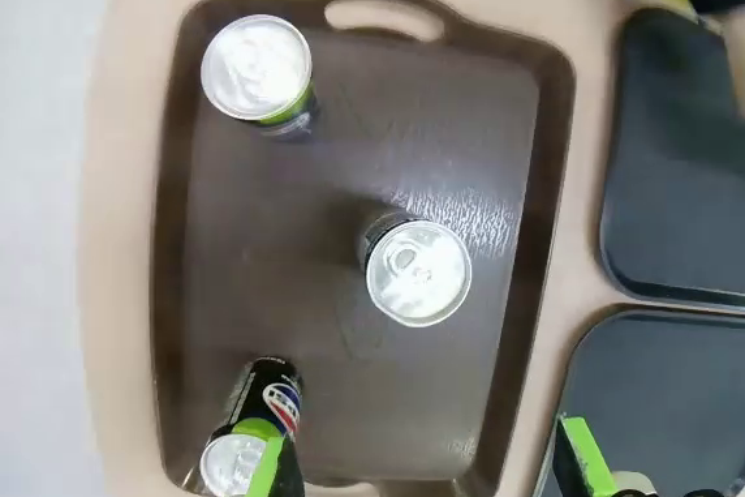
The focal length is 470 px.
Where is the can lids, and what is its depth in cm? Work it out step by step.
Pixel: (417, 270)
Endpoints: (405, 219), (431, 324)
Size in the image = sqrt((431 - 405)^2 + (324 - 219)^2) = 108 px
Real size ≈ 5.2 cm
Distance = focal length * real size / size in the image = 470 * 5.2 / 108 = 22.6 cm
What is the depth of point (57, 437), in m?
0.34
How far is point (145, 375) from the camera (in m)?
0.34
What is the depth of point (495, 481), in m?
0.38
